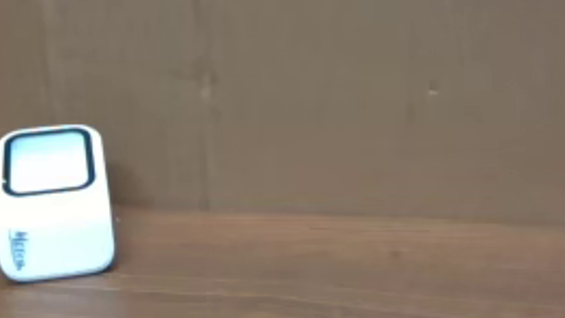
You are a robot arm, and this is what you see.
Find out if the spot at pixel x=228, y=102 is farther than 260 mm from the camera
(yes/no)
Answer: yes
Guess how far the spot at pixel x=327, y=273 is from the lens. A rough figure will do.
Answer: Estimated at 532 mm.
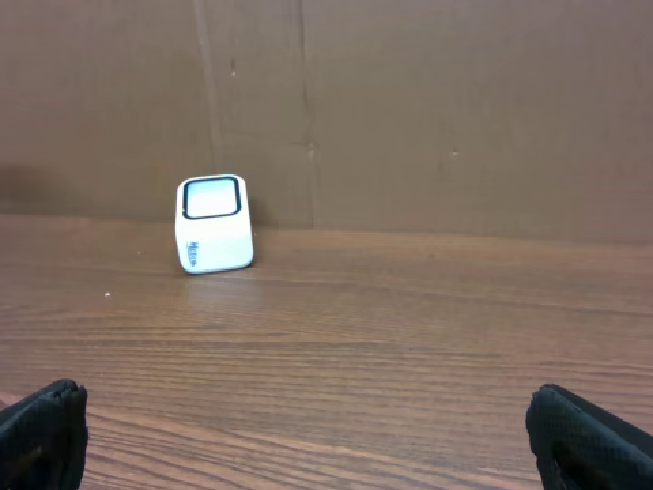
Find out if the spot at pixel x=4, y=124 is farther than 300 mm from the camera
(yes/no)
Answer: yes
Guess how far the spot at pixel x=184, y=91 is from the lens. A rough figure will do.
Answer: Estimated at 617 mm.
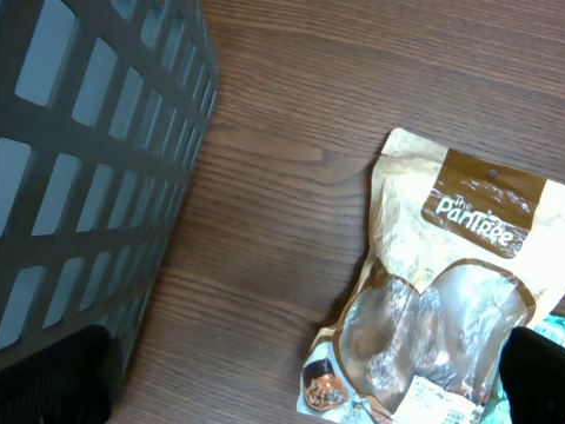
Find out if the spot at pixel x=381, y=318 is farther than 600 mm from the camera
(yes/no)
Answer: no
Guess how far the spot at pixel x=192, y=204 is from the lens. A rough figure will do.
Answer: Estimated at 309 mm.
